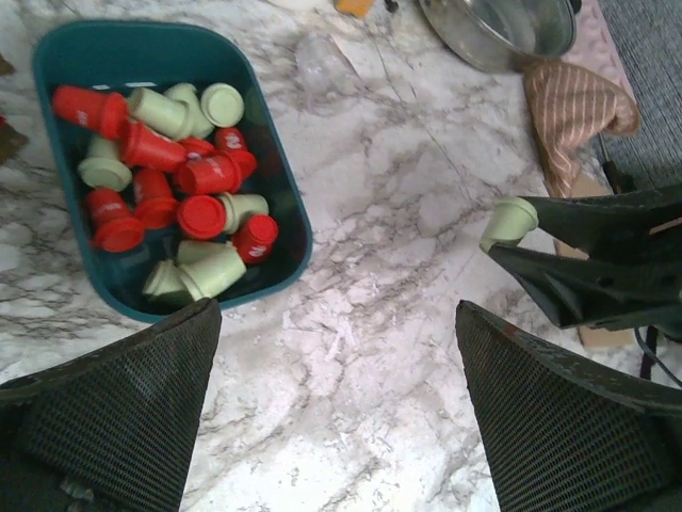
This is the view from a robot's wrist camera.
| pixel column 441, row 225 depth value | 19.4 in |
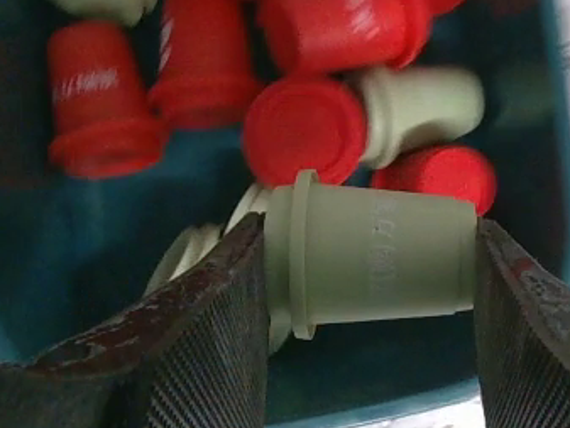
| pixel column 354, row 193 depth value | 5.5 in |
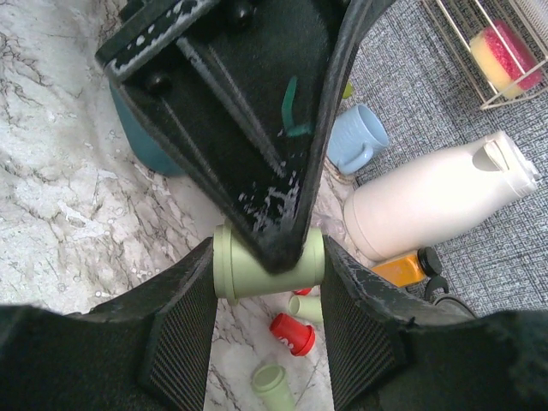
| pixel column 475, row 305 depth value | 23.1 in |
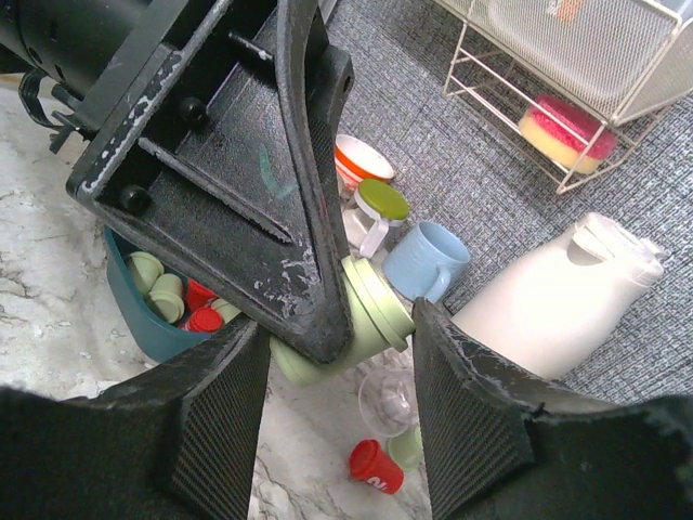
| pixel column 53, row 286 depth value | 14.3 in |
